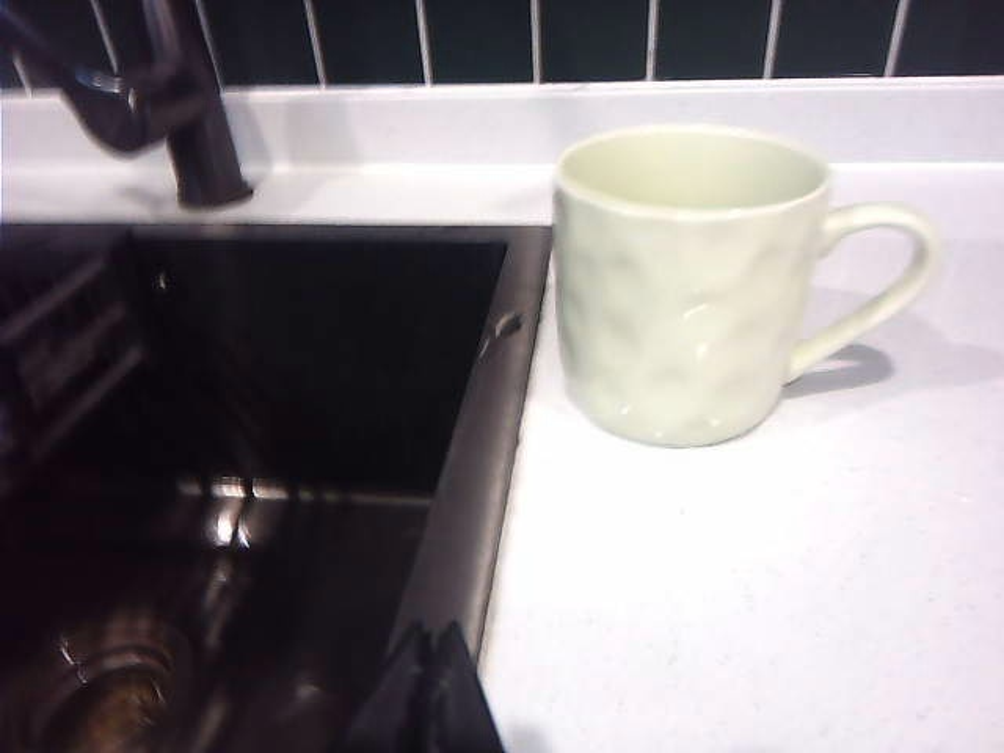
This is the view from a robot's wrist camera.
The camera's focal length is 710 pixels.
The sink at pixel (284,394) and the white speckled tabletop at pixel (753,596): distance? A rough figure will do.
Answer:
about 36 cm
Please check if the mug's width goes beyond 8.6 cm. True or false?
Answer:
true
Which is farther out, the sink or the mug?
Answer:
the sink
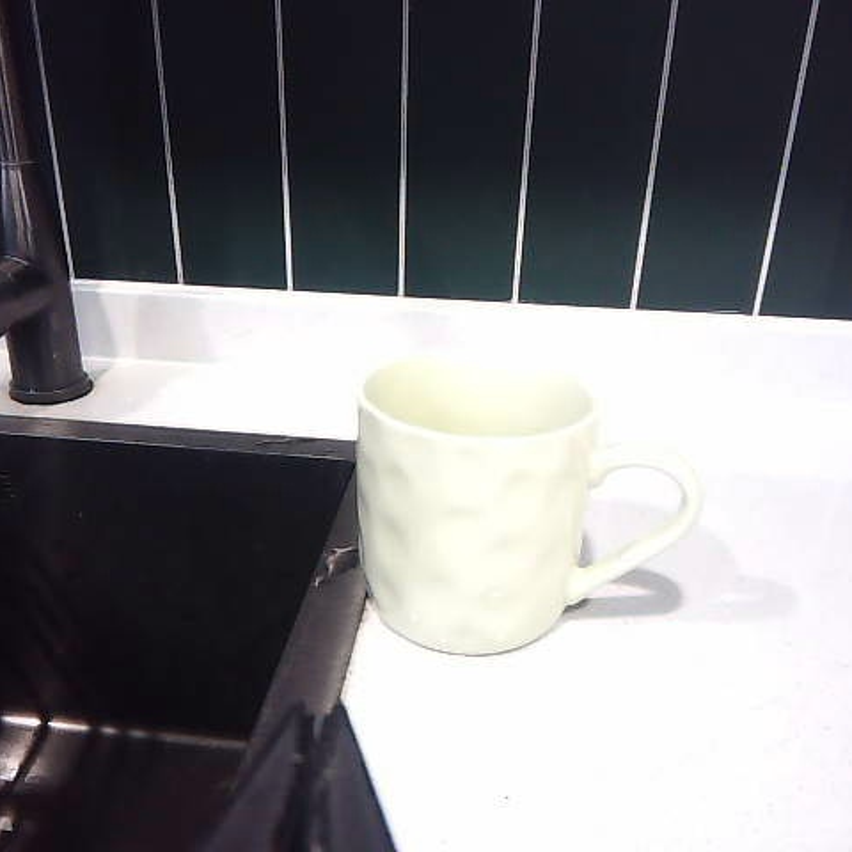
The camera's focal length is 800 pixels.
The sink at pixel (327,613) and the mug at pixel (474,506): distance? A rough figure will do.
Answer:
about 8 cm
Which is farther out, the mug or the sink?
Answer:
the sink
